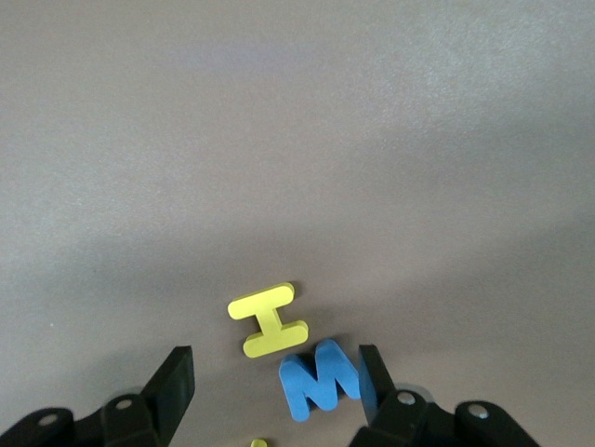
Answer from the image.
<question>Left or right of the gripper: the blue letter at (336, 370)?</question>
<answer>right</answer>
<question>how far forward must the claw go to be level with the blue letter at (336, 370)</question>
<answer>0.5 cm</answer>
